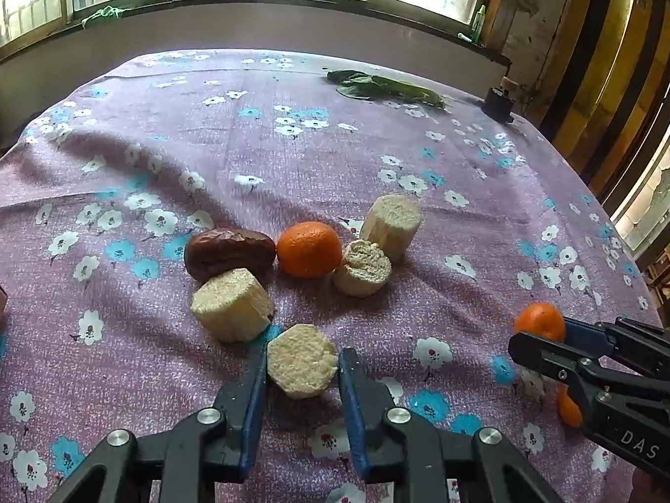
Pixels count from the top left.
If the robot must leave behind whichever item appears nearer the bottom of the photo, which of the pale corn-cob chunk at [301, 360] or the brown date at [229, 253] does it take? Answer: the brown date
If y increases upward from the bottom of the image, is the y of the pale corn-cob chunk at [301, 360] minus the y of the brown date at [229, 253] positive or negative? Answer: negative
